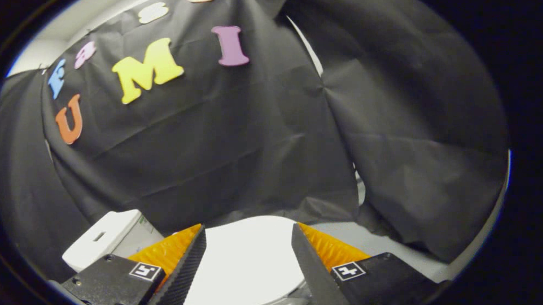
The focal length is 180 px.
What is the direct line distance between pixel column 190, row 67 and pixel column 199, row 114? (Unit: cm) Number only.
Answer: 31.4
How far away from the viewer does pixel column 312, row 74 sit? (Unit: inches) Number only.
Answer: 33.8
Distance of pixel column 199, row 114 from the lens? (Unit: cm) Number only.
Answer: 86.7
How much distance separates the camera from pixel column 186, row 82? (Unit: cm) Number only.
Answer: 78.3
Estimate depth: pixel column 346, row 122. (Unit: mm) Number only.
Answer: 837
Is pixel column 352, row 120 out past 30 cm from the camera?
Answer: yes
